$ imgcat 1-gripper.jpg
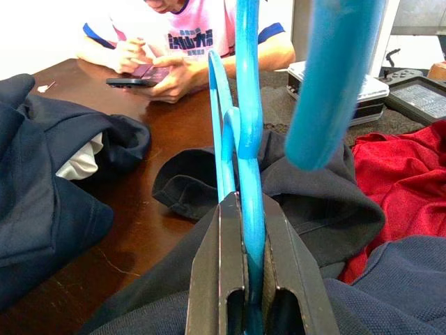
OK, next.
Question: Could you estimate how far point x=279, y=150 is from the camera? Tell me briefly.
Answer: 29.8 centimeters, roughly.

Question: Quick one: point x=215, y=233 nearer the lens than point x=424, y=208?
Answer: Yes

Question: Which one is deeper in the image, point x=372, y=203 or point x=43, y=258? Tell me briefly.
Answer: Point x=372, y=203 is deeper.

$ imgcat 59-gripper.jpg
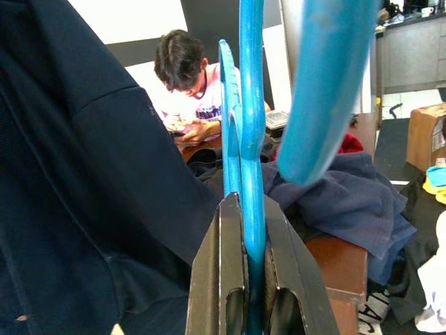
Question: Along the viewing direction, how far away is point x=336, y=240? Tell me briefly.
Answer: It's roughly 35.4 centimeters from the lens.

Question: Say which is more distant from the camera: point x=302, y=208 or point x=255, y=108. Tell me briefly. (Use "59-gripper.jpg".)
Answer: Point x=302, y=208 is further.

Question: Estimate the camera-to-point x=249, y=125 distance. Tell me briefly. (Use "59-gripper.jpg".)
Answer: The depth is 7.5 centimeters.

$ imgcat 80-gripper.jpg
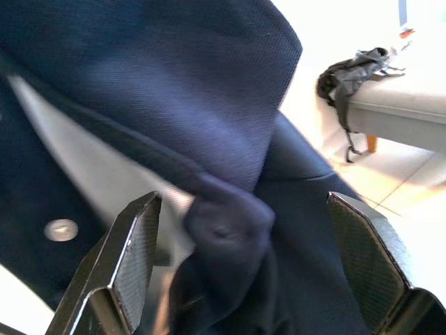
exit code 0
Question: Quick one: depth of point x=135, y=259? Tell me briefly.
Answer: About 7.9 centimeters from the camera.

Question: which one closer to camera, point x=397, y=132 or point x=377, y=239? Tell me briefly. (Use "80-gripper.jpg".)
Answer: It's point x=377, y=239.

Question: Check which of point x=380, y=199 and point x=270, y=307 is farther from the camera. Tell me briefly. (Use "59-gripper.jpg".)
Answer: Point x=380, y=199 is further.

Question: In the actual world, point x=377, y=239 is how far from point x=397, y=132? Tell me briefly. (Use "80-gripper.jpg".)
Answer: Somewhere around 98.1 centimeters.

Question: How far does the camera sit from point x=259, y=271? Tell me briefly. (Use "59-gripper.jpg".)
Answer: Looks like 7.2 centimeters.

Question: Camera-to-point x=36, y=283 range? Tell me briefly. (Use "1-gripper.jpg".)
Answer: The camera is 19.9 centimeters from point x=36, y=283.

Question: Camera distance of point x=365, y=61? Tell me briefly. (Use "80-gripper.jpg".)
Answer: 93.0 centimeters, roughly.

